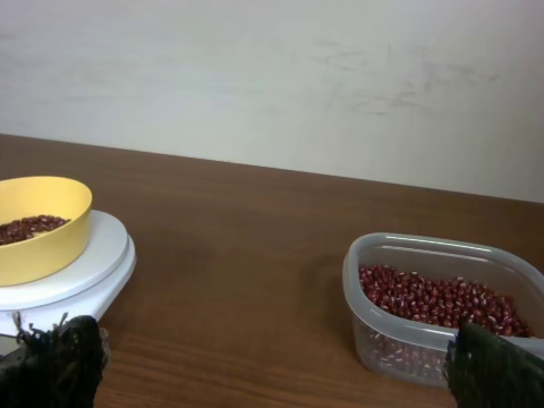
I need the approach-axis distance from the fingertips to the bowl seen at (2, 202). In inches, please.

9.3in

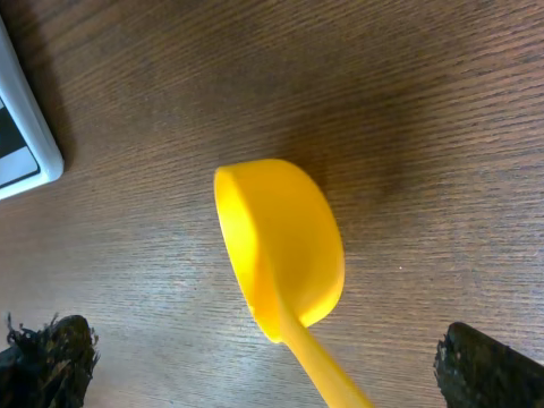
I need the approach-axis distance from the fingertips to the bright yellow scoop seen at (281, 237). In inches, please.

1.2in

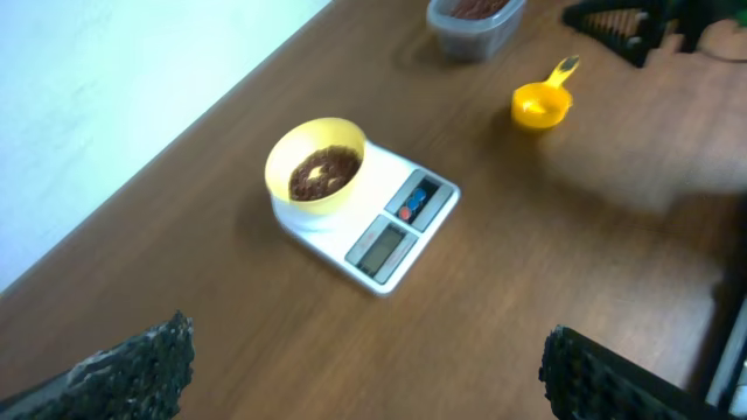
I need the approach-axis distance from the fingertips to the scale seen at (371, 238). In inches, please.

11.7in

